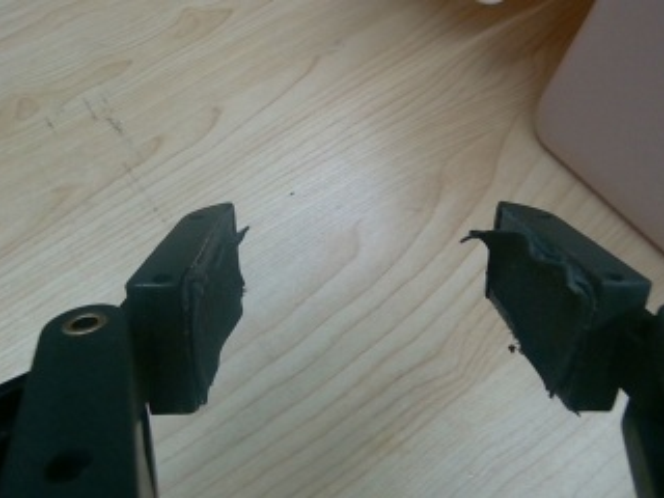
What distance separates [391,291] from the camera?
0.630 feet

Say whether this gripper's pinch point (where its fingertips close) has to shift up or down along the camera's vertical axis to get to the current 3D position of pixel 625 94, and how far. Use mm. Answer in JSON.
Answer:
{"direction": "up", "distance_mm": 56}

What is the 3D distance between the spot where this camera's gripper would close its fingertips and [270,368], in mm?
91

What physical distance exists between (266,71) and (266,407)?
0.173 metres

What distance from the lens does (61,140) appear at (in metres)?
0.220

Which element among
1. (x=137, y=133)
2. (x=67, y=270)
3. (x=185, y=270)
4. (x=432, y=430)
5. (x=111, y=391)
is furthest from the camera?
(x=137, y=133)

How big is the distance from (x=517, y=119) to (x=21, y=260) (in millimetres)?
246

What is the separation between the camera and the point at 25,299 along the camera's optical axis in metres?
0.185

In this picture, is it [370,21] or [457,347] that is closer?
[457,347]

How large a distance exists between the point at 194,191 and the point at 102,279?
0.180 ft

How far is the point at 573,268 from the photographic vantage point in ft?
0.263

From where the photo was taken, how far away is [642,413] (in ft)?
0.228

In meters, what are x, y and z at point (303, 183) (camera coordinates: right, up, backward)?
(-0.013, 0.031, -0.214)

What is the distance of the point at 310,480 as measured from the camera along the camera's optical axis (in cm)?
16.1

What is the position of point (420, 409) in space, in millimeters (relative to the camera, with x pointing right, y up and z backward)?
(34, -62, -172)

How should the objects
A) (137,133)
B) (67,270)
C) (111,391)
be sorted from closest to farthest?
(111,391) < (67,270) < (137,133)

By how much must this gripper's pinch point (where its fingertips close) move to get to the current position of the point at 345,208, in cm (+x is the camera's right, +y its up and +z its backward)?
(0.1, 1.4, -10.1)

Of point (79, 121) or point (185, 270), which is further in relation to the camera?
point (79, 121)

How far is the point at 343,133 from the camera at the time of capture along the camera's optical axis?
0.747 ft

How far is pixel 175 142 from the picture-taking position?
222 mm

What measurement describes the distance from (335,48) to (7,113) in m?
0.174

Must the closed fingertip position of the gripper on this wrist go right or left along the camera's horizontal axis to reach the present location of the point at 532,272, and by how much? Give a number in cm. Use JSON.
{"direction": "right", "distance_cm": 3.6}

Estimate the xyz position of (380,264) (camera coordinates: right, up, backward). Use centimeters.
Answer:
(2.1, -0.7, -19.7)

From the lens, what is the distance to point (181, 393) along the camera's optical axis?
0.263 feet

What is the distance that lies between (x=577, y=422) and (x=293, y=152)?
168mm

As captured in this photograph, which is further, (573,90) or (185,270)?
(573,90)

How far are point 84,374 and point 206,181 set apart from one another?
0.161 meters
